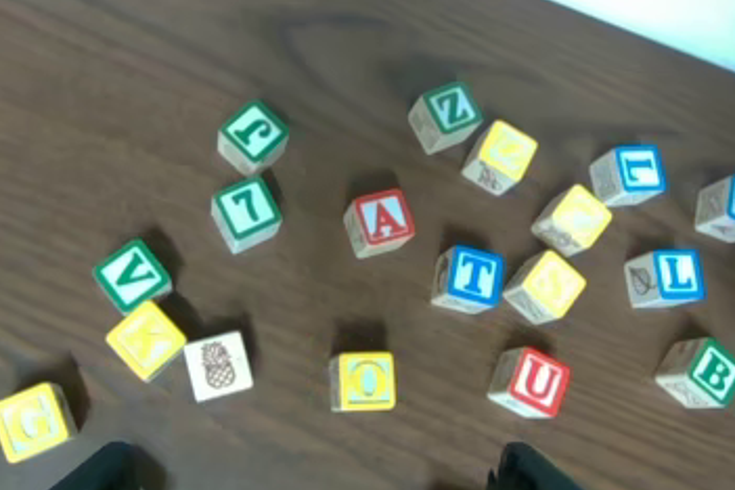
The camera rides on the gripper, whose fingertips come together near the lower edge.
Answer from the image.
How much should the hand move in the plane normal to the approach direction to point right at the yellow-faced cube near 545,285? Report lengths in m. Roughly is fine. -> right by 0.14 m / down by 0.12 m
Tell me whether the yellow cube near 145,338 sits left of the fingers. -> yes
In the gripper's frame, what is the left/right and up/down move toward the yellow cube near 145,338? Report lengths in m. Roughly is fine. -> left by 0.08 m / down by 0.13 m
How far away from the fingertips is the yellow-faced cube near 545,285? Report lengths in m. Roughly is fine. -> 0.33 m
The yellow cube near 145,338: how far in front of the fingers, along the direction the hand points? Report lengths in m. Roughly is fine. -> 0.22 m
